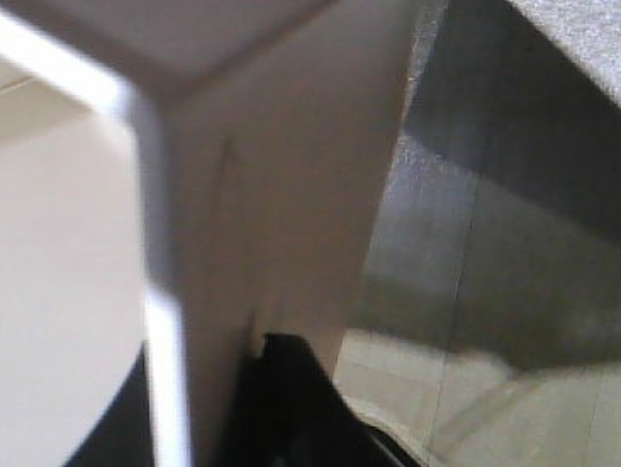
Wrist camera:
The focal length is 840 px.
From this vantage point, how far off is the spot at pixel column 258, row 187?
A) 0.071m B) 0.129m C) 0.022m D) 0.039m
B)
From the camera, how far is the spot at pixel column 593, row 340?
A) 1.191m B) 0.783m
B)
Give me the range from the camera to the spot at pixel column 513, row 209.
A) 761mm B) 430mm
A)
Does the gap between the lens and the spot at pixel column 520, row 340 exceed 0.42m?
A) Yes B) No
A)
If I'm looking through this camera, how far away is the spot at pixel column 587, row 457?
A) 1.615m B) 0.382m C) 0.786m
C)
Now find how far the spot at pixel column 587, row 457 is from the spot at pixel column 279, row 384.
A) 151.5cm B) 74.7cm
B)
